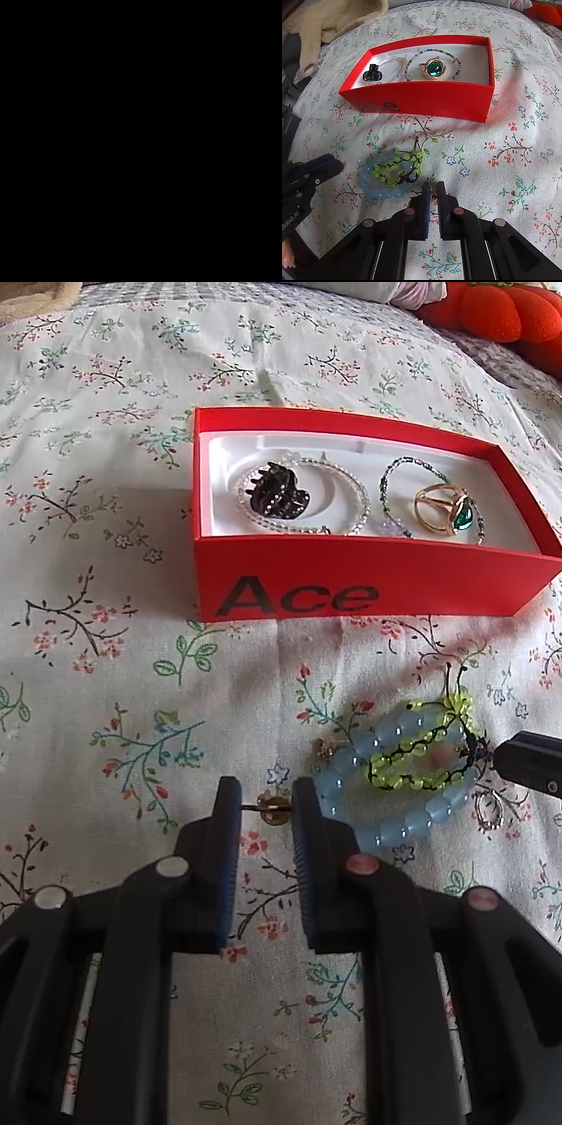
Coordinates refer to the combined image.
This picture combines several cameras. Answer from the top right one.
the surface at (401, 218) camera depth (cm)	6.9
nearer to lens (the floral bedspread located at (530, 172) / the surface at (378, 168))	floral bedspread located at (530, 172)
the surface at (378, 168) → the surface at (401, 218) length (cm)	8.5
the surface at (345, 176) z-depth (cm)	16.1
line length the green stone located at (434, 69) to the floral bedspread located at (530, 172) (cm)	14.3
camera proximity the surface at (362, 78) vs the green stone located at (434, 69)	green stone located at (434, 69)
